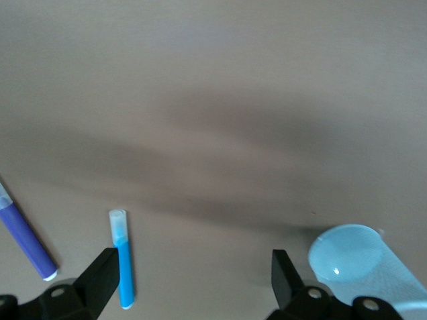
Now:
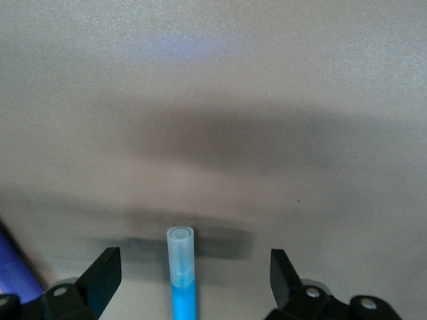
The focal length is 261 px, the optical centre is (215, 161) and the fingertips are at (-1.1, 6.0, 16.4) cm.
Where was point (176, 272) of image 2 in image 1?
[115, 236]
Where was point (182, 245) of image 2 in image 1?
[118, 220]
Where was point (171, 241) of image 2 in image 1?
[111, 217]
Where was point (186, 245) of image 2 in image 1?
[120, 220]
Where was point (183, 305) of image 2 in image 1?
[120, 256]
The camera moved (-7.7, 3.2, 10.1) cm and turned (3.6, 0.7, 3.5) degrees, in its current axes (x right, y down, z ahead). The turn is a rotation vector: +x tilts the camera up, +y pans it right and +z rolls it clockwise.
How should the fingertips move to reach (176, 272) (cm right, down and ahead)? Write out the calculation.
Match in image 1: (115, 236)
Lens distortion: small
Corrected for the turn = (115, 236) rotated by (-3.6, -0.7, -3.5) degrees = (115, 261)
Parallax in x = 115 − 176 = -61 px
Pixels from centre = 115 − 215 = -100 px
Depth = (focal length × move right − pixels from centre × move ahead) / parallax = (261 × (-7.7) − (-100) × 10.1) / (-61) = (-2009.7 − (-1010)) / (-61) = -999.7 / (-61) = 16.4 cm
Right of the camera = (x − centre x) × depth / focal length = (176 − 215) × 16.4 / 261 = -2.5 cm
Down from the camera = (y − centre y) × depth / focal length = (272 − 161) × 16.4 / 261 = 7.0 cm
Offset = (right, down, depth) − fingertips = (-2.5, 7.0, 16.4) − (-1.1, 6.0, 16.4) = (-1.4, 1.0, 0.0) cm
Between the fingers? maybe
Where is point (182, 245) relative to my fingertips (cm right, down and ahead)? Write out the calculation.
Match in image 1: (118, 220)
Lens distortion: small
Corrected for the turn = (118, 220) rotated by (-3.6, -0.7, -3.5) degrees = (117, 244)
Parallax in x = 117 − 182 = -65 px
Pixels from centre = 117 − 215 = -98 px
Depth = (focal length × move right − pixels from centre × move ahead) / parallax = (261 × (-7.7) − (-98) × 10.1) / (-65) = (-2009.7 − (-989.8)) / (-65) = -1019.9 / (-65) = 15.7 cm
Right of the camera = (x − centre x) × depth / focal length = (182 − 215) × 15.7 / 261 = -2.0 cm
Down from the camera = (y − centre y) × depth / focal length = (245 − 161) × 15.7 / 261 = 5.1 cm
Offset = (right, down, depth) − fingertips = (-2.0, 5.1, 15.7) − (-1.1, 6.0, 16.4) = (-0.9, -0.9, -0.7) cm
Between the fingers? yes
